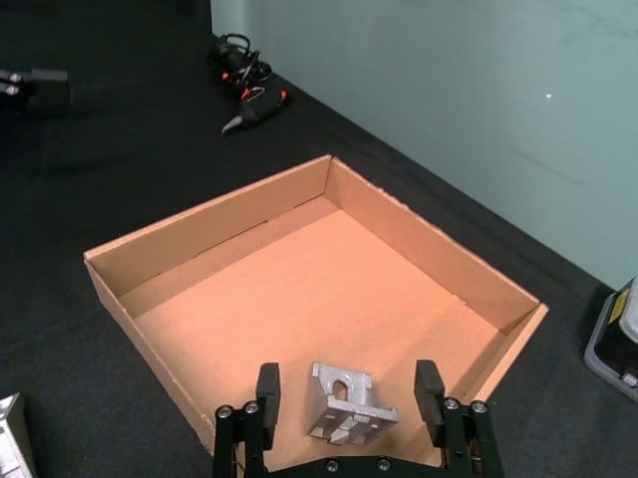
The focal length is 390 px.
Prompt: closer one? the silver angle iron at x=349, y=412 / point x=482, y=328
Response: the silver angle iron at x=349, y=412

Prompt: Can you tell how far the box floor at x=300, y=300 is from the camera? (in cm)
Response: about 26.8 cm

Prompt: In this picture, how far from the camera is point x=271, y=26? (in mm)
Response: about 909 mm

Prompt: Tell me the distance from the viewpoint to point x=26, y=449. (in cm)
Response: about 17.1 cm

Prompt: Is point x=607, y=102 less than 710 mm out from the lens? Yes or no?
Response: yes

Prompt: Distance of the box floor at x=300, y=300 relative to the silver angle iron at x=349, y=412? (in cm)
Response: about 10.1 cm

